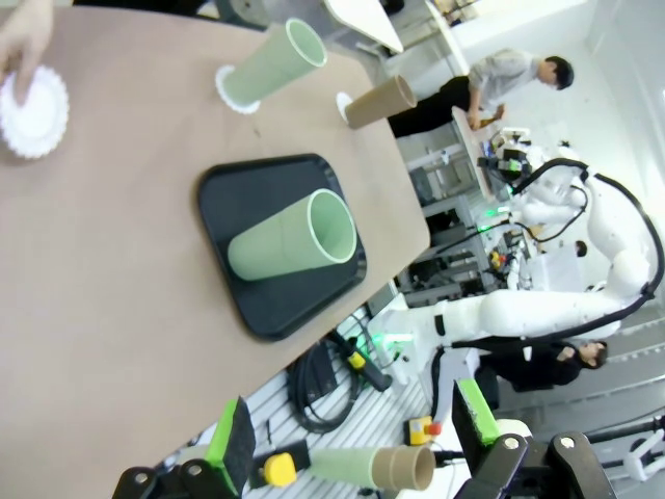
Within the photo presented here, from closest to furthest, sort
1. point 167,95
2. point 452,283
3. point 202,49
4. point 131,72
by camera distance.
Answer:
point 131,72 → point 167,95 → point 202,49 → point 452,283

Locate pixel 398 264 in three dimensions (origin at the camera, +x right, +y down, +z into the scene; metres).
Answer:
(0.155, 0.020, 0.883)

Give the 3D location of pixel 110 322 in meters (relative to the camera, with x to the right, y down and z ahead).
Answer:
(-0.235, 0.071, 0.350)

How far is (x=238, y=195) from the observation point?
21.33 inches

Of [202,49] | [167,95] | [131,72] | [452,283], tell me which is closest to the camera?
[131,72]

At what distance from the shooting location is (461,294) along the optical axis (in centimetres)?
223.2

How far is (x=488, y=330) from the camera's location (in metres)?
0.836

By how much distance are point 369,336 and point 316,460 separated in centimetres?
37.0

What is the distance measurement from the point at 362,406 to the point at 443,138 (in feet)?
11.956

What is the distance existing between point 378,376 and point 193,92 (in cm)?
73.3

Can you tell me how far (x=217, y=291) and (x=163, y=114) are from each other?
0.833ft

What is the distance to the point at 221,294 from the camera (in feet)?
1.572

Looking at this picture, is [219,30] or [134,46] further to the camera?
[219,30]

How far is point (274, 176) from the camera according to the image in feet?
2.012

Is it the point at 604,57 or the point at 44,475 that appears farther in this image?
the point at 604,57

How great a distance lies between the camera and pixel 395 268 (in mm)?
865

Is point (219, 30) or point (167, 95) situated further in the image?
point (219, 30)

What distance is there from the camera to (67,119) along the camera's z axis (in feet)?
1.124

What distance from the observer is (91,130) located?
371 millimetres

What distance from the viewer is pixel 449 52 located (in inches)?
126.59

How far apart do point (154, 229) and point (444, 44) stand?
3.707m

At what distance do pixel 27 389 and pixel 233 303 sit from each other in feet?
0.940

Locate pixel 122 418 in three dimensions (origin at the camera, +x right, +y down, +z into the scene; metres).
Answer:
(-0.220, 0.170, 0.328)
